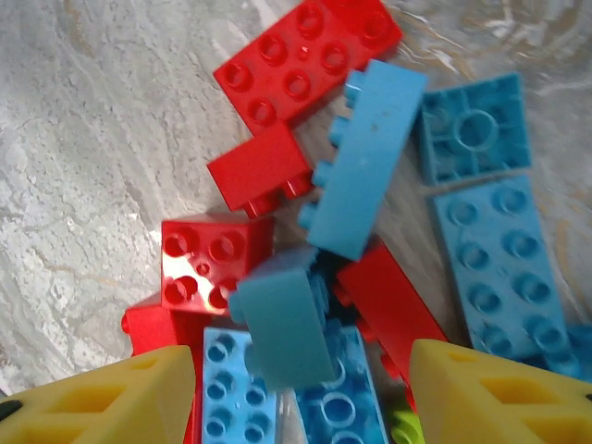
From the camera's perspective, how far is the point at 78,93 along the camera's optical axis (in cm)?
16.4

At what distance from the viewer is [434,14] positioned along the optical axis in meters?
0.139

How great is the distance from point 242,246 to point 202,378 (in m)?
0.066

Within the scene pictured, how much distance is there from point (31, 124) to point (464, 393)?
0.667ft

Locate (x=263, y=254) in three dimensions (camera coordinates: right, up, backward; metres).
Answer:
(-0.013, -0.013, -0.140)

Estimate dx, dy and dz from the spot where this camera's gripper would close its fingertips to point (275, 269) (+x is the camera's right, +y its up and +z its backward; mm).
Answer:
(-7, 22, -11)

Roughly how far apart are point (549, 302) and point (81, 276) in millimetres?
199

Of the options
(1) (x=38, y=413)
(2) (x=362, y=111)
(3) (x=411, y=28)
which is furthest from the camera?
(3) (x=411, y=28)

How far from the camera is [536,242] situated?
122 millimetres

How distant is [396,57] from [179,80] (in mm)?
92

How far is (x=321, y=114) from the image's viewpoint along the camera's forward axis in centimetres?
14.9

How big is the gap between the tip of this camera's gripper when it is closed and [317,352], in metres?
0.005

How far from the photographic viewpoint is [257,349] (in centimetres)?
9.6

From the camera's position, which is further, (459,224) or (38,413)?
(459,224)

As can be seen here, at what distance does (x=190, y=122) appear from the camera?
0.158m

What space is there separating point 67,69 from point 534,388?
205 millimetres

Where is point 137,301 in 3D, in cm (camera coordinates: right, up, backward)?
(-7.6, -3.7, -17.0)

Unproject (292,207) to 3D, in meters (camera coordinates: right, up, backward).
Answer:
(-0.002, 0.006, -0.155)

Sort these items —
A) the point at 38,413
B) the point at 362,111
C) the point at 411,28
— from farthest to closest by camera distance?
the point at 411,28, the point at 362,111, the point at 38,413

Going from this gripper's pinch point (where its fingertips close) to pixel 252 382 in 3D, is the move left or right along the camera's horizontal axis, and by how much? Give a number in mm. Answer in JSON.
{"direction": "left", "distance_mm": 19}

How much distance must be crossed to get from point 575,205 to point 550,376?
3.82 inches

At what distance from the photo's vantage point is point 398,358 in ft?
0.414

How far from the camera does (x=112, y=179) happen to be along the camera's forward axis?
166 mm

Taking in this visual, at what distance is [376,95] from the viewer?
116 mm

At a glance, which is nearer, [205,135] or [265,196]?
[265,196]

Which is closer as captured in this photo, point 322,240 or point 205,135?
point 322,240

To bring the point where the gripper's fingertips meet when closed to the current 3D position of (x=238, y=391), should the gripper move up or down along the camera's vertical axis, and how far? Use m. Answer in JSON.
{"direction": "down", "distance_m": 0.033}
